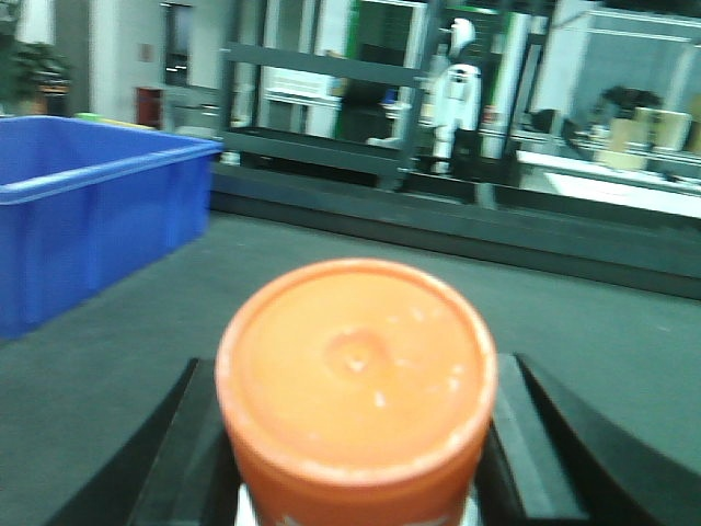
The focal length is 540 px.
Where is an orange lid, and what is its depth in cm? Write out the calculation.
Position in the image: (356, 364)
Opposite edges: (216, 372), (495, 372)
Apparent size = 495 - 216 = 279 px
True size ≈ 4.5 cm
Distance = focal length * true size / apparent size = 540 * 4.5 / 279 = 8.7 cm
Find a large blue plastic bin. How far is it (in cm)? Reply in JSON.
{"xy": [101, 199], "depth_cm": 67.9}
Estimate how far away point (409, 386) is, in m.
0.086
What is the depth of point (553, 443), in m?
0.086
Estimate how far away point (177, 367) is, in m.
0.585
